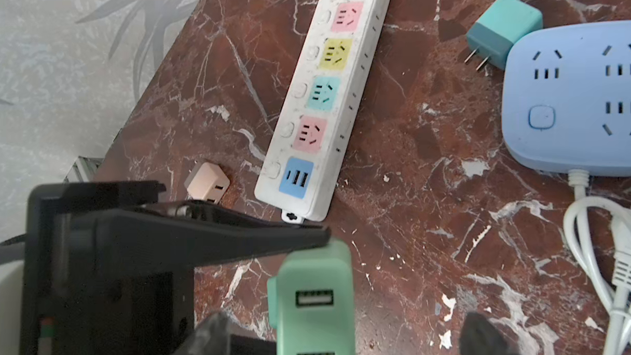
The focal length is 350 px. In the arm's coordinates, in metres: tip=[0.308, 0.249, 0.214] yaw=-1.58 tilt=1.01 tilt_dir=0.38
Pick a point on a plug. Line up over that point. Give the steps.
Plug: at (315, 321)
Where the gripper would land: (482, 310)
Gap right in the image ~ -0.016 m
Gap up in the image ~ 0.001 m
Image right, in the arm's axes = (cos(yaw), sin(yaw)) = (cos(-1.58), sin(-1.58)) = (-0.009, -1.000)
Image up, in the arm's axes = (-sin(yaw), cos(yaw)) = (1.000, -0.009)
Move = gap right * image right + gap up * image up = -0.016 * (-0.009, -1.000) + 0.001 * (1.000, -0.009) = (0.001, 0.016) m
New position = tip + move = (0.308, 0.249) + (0.001, 0.016) = (0.309, 0.265) m
Length of the move = sqrt(0.001**2 + 0.016**2) = 0.016 m
Lined up to begin with (within 0.02 m)? 0.016 < 0.02, so yes
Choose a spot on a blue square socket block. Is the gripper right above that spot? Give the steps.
Blue square socket block: at (593, 95)
Where the gripper would land: (482, 310)
Gap right in the image ~ 0.098 m
Gap up in the image ~ 0.122 m
Image right, in the arm's axes = (cos(yaw), sin(yaw)) = (cos(-1.58), sin(-1.58)) = (-0.009, -1.000)
Image up, in the arm's axes = (-sin(yaw), cos(yaw)) = (1.000, -0.009)
Move = gap right * image right + gap up * image up = 0.098 * (-0.009, -1.000) + 0.122 * (1.000, -0.009) = (0.121, -0.099) m
New position = tip + move = (0.308, 0.249) + (0.121, -0.099) = (0.429, 0.150) m
Length of the move = sqrt(0.121**2 + (-0.099)**2) = 0.156 m
Lined up (within 0.02 m)? 0.156 >= 0.02, so no
